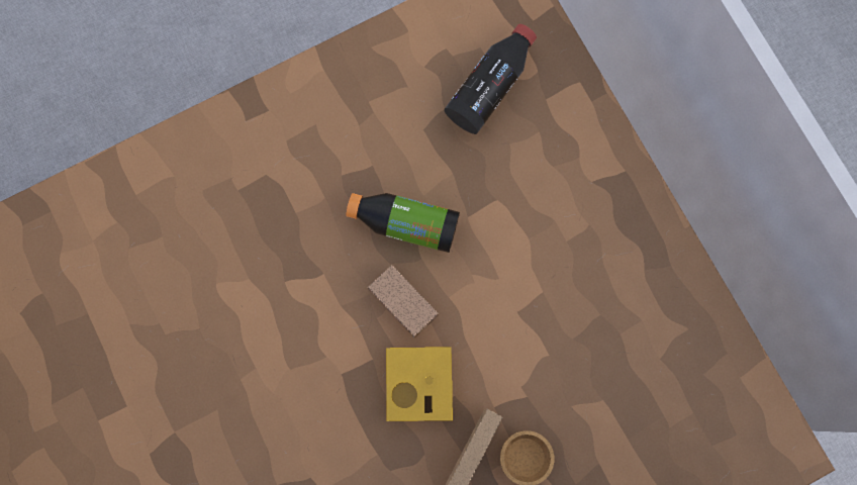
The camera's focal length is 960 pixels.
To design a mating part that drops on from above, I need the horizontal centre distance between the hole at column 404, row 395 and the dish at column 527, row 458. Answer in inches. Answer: 6.5
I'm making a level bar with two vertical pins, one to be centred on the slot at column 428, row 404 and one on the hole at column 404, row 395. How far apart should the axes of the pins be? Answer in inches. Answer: 1.2
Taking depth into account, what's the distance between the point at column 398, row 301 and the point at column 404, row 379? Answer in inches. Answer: 3.7
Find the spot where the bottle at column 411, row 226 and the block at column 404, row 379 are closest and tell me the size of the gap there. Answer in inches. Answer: 4.6
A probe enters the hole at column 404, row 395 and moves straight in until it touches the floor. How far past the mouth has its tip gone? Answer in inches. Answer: 0.6
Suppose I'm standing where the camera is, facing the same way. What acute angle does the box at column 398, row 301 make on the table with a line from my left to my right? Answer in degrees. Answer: 46
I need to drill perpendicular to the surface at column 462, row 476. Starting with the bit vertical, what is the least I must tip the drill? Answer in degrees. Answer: 0
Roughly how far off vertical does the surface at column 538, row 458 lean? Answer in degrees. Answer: 89
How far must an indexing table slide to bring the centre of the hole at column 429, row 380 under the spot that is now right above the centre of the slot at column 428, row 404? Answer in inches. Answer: 1.1
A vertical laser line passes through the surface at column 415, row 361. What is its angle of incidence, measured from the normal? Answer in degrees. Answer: 0
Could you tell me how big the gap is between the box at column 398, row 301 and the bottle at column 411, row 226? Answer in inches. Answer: 1.3
